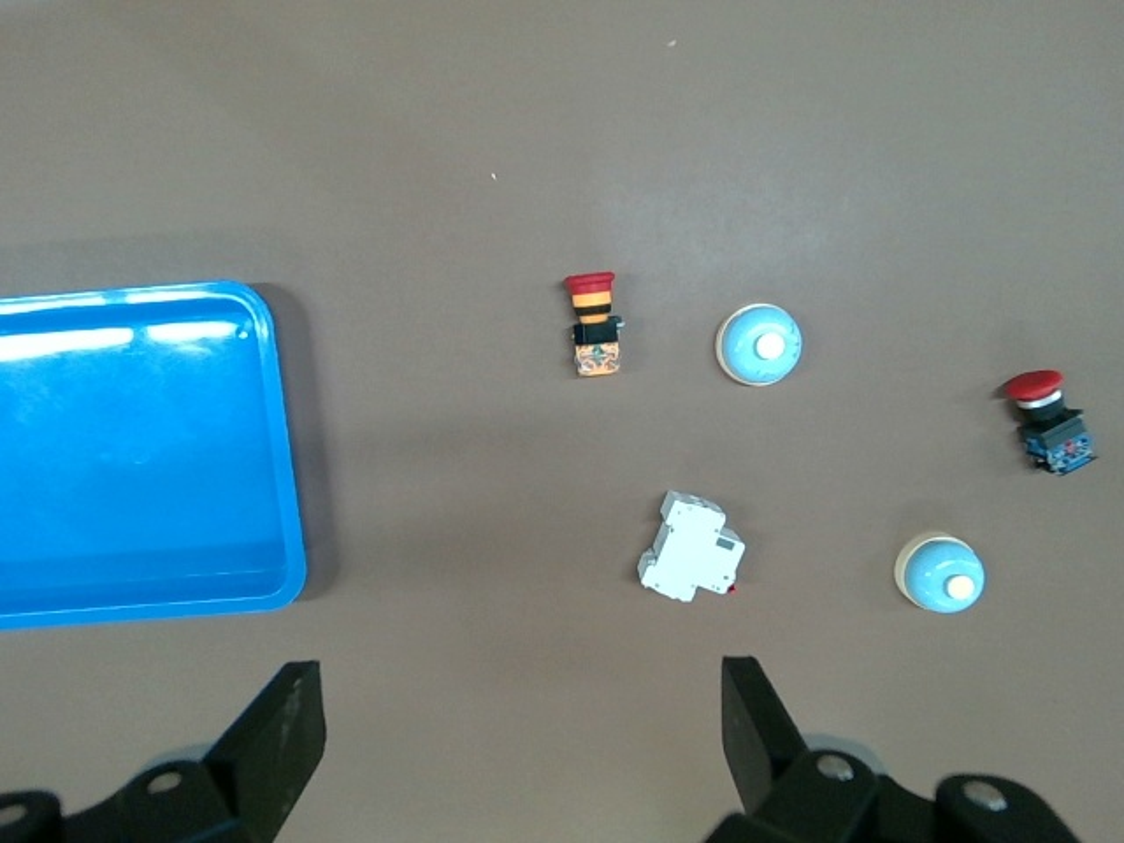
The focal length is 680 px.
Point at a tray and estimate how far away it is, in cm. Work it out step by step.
Location: (150, 487)
Endpoints: (131, 291), (154, 616)
Size in pixels = √((154 − 131)² + (616 − 291)²) = 326 px
True size ≈ 26.2 cm
Distance from the camera = focal length × true size / size in pixels = 680 × 26.2 / 326 = 54.7 cm
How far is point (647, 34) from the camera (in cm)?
51.0
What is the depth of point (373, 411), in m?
0.556
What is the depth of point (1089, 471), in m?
0.555
